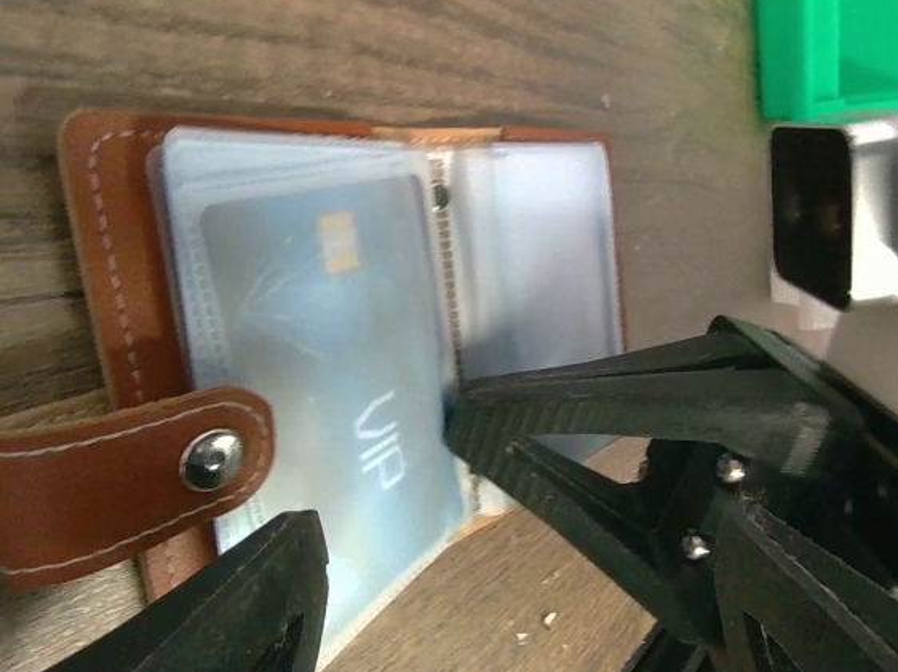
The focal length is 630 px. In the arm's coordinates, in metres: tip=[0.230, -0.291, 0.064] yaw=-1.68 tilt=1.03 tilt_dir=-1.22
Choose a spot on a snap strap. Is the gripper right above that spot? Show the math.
Snap strap: at (152, 465)
Spot straight below the gripper: (334, 495)
Error right in the image ≈ -0.037 m
Error up in the image ≈ 0.016 m
Image right, in the arm's axes = (cos(yaw), sin(yaw)) = (cos(-1.68), sin(-1.68)) = (-0.109, -0.994)
Image up, in the arm's axes = (-sin(yaw), cos(yaw)) = (0.994, -0.109)
Move = error right × image right + error up × image up = -0.037 × (-0.109, -0.994) + 0.016 × (0.994, -0.109) = (0.020, 0.035) m
Target = tip + move = (0.230, -0.291) + (0.020, 0.035) = (0.250, -0.256) m
Length of the move = √(0.020² + 0.035²) = 0.040 m
Lined up (within 0.02 m)? 0.040 ≥ 0.02, so no
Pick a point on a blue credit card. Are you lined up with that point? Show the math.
Blue credit card: at (328, 361)
Spot straight below the gripper: (334, 495)
Error right in the image ≈ -0.001 m
Error up in the image ≈ 0.026 m
Image right, in the arm's axes = (cos(yaw), sin(yaw)) = (cos(-1.68), sin(-1.68)) = (-0.109, -0.994)
Image up, in the arm's axes = (-sin(yaw), cos(yaw)) = (0.994, -0.109)
Move = error right × image right + error up × image up = -0.001 × (-0.109, -0.994) + 0.026 × (0.994, -0.109) = (0.026, -0.002) m
Target = tip + move = (0.230, -0.291) + (0.026, -0.002) = (0.256, -0.293) m
Length of the move = √(0.026² + (-0.002)²) = 0.026 m
Lined up (within 0.02 m)? 0.026 ≥ 0.02, so no
